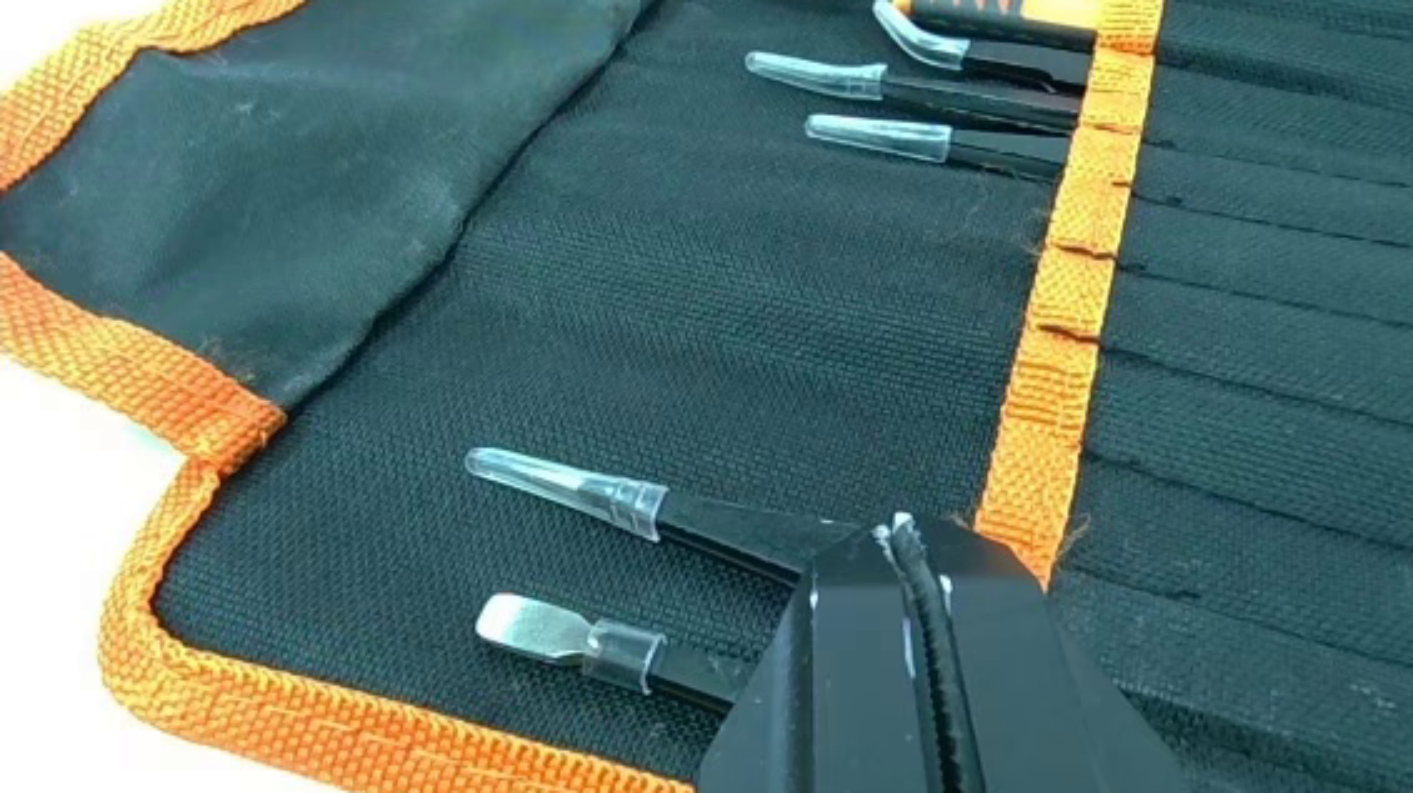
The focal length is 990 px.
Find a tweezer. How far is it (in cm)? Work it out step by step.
Position in the image: (869, 83)
Edges: (745, 64), (1076, 117)
Size in the image = sqrt((1076 - 745)^2 + (117 - 64)^2) = 335 px
Real size ≈ 5.7 cm
Distance = focal length * real size / size in the image = 990 * 5.7 / 335 = 16.8 cm
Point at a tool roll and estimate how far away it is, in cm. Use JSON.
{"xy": [436, 201], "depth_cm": 14.0}
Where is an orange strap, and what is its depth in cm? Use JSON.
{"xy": [1031, 484], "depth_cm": 11.2}
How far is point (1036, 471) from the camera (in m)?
0.11
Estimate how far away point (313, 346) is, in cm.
12.4
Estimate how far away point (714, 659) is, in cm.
10.1
